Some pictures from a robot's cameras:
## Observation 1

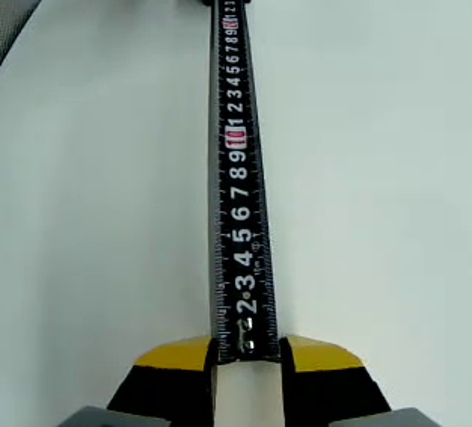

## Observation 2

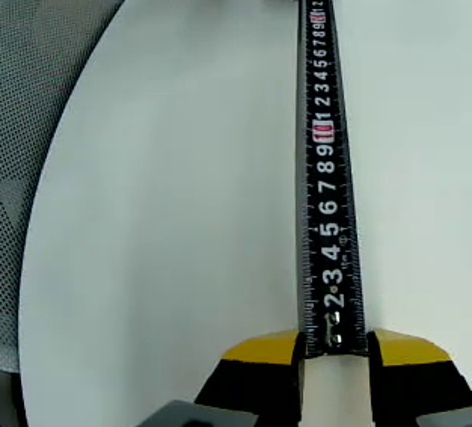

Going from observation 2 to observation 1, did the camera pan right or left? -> right
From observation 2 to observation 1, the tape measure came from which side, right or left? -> right
